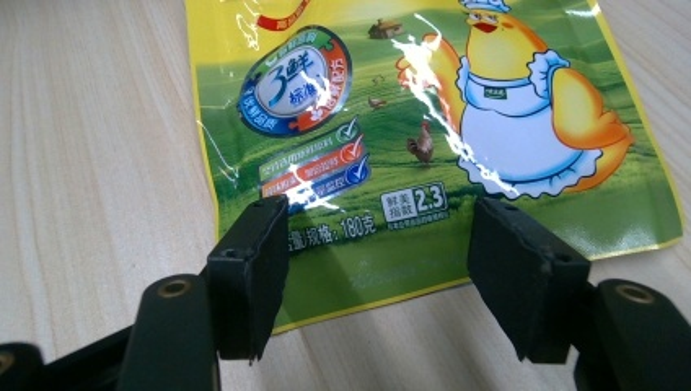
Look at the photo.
<question>In this picture, how far from the camera is point column 377, row 199?</question>
<answer>0.111 m</answer>
<question>In this picture, how far from the camera is point column 457, row 246?</question>
<answer>0.105 m</answer>
<question>In this picture, how far from the camera is point column 647, row 224?</question>
<answer>0.111 m</answer>
<question>In this picture, how far from the camera is point column 644, row 20?</question>
<answer>0.156 m</answer>
<question>In this picture, how far from the camera is point column 414, row 360?</question>
<answer>0.101 m</answer>
<question>In this picture, how far from the camera is point column 602, row 300?</question>
<answer>0.057 m</answer>
<question>depth from camera for point column 123, row 173</question>
<answer>0.133 m</answer>
